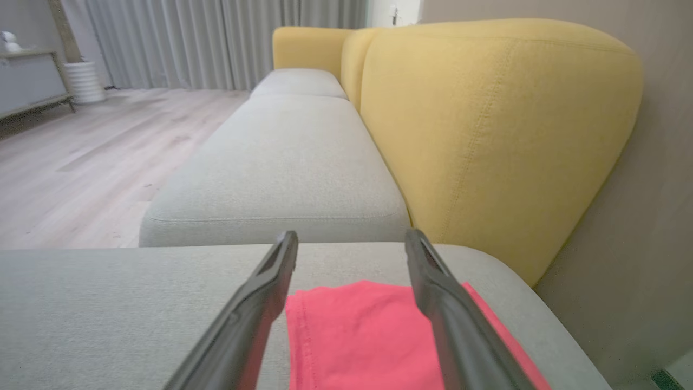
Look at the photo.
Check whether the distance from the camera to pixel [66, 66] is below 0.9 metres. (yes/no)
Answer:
no
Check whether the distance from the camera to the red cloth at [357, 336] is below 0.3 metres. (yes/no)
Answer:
yes
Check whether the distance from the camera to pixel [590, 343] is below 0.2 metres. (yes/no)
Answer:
no
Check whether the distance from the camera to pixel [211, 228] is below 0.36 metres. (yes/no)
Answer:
no
